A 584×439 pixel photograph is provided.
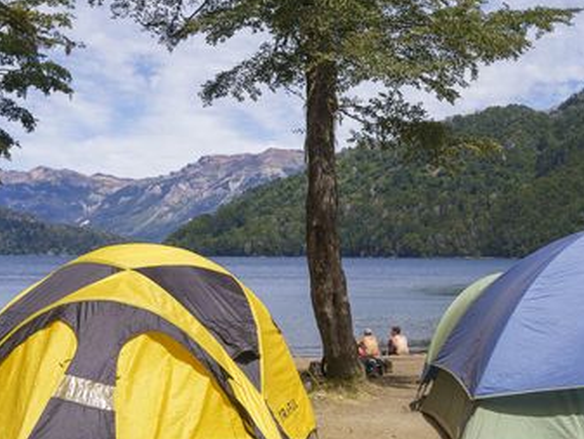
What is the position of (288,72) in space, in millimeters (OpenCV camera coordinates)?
(-46, -2024, 13260)

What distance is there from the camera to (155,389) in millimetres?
7599

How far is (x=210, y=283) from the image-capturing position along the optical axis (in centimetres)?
945

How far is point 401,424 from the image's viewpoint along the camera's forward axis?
10.9m

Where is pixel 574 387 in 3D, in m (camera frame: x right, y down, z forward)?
(2.40, 1.42, 8.31)

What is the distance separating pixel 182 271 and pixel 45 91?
11542mm

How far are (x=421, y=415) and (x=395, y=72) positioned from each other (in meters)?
4.06

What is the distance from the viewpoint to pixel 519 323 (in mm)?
9033

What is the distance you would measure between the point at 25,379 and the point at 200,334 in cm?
140

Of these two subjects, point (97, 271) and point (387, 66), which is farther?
point (387, 66)

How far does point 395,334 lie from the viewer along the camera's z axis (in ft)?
70.5

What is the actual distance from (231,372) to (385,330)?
125 feet

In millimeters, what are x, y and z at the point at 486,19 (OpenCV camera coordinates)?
(2486, -2550, 12231)

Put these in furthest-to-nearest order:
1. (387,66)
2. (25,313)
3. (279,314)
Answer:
(279,314)
(387,66)
(25,313)

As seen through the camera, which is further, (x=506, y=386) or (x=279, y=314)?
(x=279, y=314)

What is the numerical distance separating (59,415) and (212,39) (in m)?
6.77

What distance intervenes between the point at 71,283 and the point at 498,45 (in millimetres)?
6295

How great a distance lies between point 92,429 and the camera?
7.34m

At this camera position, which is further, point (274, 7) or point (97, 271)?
point (274, 7)

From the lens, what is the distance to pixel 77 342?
25.2 ft

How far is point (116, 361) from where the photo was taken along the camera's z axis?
25.0ft

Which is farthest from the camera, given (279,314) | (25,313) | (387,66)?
(279,314)

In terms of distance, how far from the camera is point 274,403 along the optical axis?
9.28 metres
